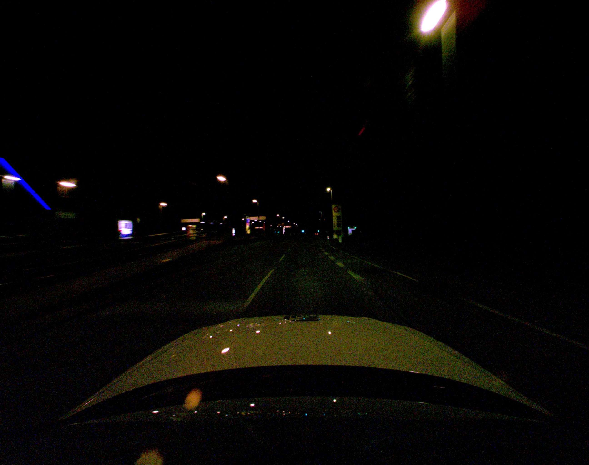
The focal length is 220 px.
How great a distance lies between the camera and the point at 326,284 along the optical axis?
632cm

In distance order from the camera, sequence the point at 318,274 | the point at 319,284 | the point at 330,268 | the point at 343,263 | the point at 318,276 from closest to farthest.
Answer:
the point at 319,284, the point at 318,276, the point at 318,274, the point at 330,268, the point at 343,263

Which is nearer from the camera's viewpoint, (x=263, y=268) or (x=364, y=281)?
(x=364, y=281)

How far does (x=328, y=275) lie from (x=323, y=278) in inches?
20.5

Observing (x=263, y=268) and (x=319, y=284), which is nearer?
(x=319, y=284)

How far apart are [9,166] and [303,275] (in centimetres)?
4330

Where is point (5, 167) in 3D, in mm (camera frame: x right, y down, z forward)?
(-36971, -7919, 27829)

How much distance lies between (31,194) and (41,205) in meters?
1.67

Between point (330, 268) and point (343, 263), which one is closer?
point (330, 268)

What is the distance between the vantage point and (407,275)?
6.76 meters

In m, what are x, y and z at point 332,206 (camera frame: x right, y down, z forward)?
(5.97, -4.37, 38.57)

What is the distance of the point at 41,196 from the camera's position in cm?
3686

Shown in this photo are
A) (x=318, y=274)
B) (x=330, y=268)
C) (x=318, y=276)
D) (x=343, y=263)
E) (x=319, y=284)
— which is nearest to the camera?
(x=319, y=284)

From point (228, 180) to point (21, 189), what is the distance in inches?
1393

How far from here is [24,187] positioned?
97.3 ft

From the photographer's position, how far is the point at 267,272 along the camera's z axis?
845cm

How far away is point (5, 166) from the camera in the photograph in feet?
91.2

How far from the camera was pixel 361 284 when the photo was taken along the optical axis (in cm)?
614

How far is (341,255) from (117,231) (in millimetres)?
47295

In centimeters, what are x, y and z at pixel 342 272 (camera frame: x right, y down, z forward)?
(159, 147, 799)

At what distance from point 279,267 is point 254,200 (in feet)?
53.5

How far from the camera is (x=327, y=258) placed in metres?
12.6

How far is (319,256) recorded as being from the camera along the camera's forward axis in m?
13.9
